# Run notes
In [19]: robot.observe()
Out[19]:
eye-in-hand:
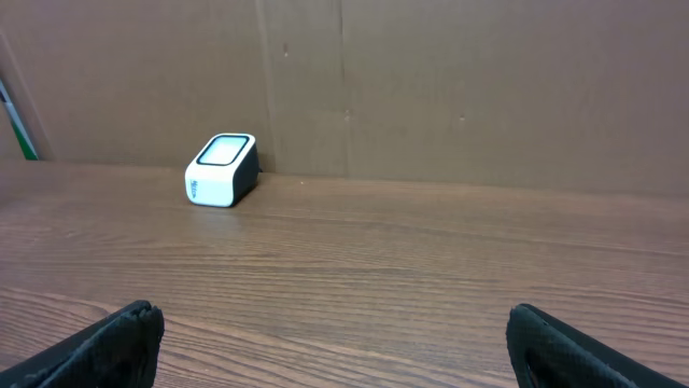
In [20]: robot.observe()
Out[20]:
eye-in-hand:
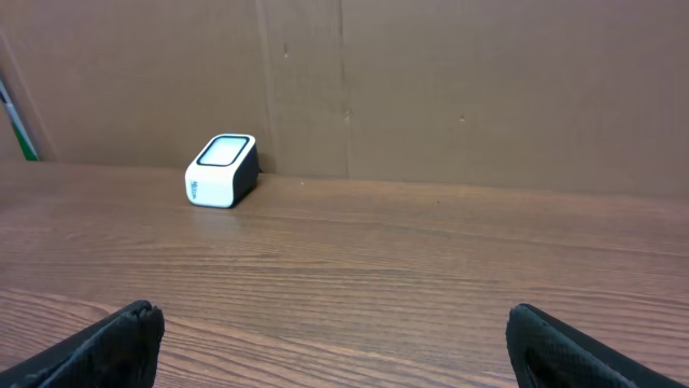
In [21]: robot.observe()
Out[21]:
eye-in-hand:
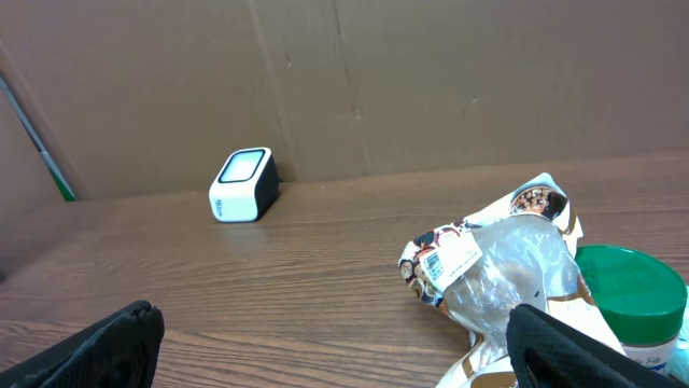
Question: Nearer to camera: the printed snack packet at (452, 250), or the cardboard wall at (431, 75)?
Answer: The printed snack packet is the nearer one.

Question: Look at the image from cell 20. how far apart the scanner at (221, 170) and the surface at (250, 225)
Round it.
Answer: 0.11 meters or so.

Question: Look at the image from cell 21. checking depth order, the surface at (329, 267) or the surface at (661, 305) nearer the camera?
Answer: The surface at (661, 305) is the nearer one.

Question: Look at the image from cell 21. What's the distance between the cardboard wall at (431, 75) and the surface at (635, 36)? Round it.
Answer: ~0.27 meters

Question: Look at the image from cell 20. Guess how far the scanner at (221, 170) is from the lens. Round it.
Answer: Roughly 0.56 meters.

